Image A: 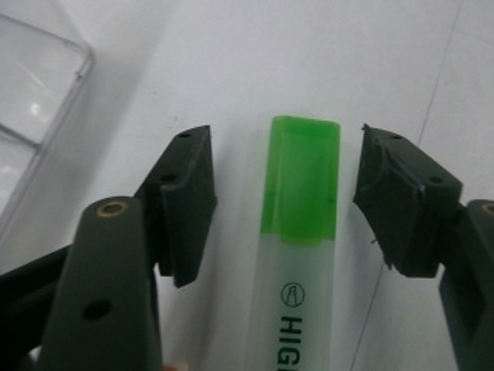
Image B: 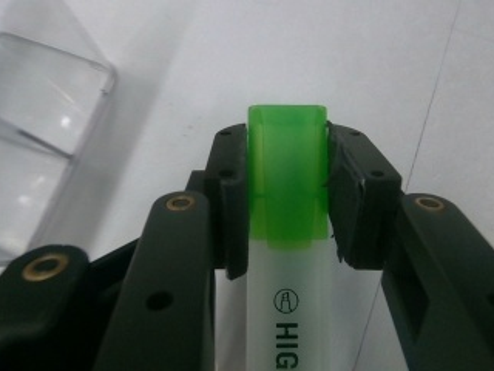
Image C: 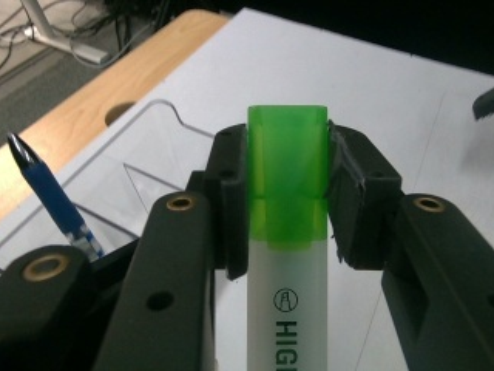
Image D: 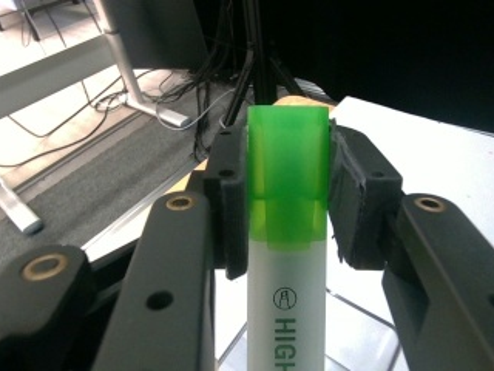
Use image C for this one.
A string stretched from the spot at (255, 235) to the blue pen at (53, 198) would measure 125 millimetres.
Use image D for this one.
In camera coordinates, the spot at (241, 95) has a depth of 1485 millimetres.
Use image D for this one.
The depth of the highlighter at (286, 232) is 88 millimetres.
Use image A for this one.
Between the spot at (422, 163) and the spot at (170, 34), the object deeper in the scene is the spot at (170, 34).
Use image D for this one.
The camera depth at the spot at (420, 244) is 64 millimetres.
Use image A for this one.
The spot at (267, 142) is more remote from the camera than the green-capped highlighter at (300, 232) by 21 millimetres.
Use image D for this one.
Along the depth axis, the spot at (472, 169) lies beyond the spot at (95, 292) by 271 millimetres.
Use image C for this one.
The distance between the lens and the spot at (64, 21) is 1851 millimetres.
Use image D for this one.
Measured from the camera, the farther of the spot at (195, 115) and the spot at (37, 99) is the spot at (195, 115).
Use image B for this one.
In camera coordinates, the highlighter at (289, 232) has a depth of 84 millimetres.
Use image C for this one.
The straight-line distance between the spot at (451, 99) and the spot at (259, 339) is 390 millimetres.
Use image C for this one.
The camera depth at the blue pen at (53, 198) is 168 millimetres.
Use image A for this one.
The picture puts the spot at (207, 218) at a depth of 100 millimetres.
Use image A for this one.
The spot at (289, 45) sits 130 millimetres from the camera.
